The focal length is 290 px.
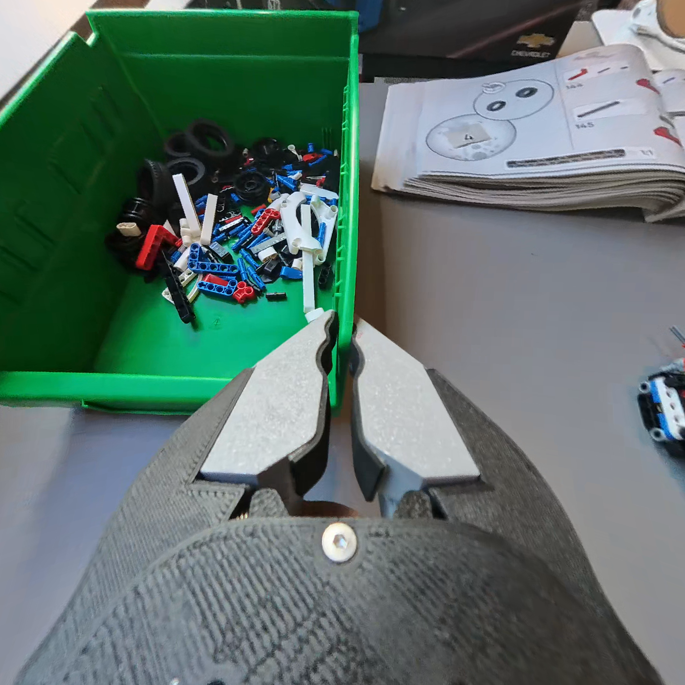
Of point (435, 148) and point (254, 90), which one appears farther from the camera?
point (435, 148)

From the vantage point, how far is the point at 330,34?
0.727 feet

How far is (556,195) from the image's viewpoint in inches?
10.22

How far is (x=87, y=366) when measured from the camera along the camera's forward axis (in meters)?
0.20

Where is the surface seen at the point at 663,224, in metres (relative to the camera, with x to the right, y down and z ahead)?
(0.299, -0.109, 0.268)

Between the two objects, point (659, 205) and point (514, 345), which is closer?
point (514, 345)

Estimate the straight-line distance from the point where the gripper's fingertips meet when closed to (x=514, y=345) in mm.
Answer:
150

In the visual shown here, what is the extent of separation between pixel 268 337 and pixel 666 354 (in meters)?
0.30

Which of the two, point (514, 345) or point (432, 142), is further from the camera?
point (432, 142)

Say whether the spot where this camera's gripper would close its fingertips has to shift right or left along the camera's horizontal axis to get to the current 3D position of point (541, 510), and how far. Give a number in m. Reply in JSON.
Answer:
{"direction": "right", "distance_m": 0.040}

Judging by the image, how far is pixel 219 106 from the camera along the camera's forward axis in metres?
0.26

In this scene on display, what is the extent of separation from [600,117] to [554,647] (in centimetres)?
38.8

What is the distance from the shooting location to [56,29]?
274 millimetres

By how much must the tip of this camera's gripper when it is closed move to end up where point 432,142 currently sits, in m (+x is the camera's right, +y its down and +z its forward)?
(0.094, -0.194, 0.148)

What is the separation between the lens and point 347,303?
0.406ft

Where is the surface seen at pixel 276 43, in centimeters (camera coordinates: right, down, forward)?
(-5.2, -23.5, 22.6)

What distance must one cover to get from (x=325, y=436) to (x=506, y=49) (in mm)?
544

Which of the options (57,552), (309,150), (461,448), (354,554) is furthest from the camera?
(309,150)

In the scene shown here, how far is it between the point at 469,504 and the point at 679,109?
46.4cm

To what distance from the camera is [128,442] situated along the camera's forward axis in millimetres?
194

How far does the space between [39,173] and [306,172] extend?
19.0 cm

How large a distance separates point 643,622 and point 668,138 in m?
0.35

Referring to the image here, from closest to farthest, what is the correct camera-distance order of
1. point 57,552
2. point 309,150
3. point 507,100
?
1. point 57,552
2. point 309,150
3. point 507,100

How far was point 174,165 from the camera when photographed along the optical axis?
0.25m

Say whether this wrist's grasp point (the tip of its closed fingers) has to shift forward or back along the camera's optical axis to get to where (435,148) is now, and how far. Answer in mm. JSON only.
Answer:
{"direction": "forward", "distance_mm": 142}

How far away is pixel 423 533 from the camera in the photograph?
5.1 cm

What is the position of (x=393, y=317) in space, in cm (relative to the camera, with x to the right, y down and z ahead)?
(4.1, -2.0, 23.1)
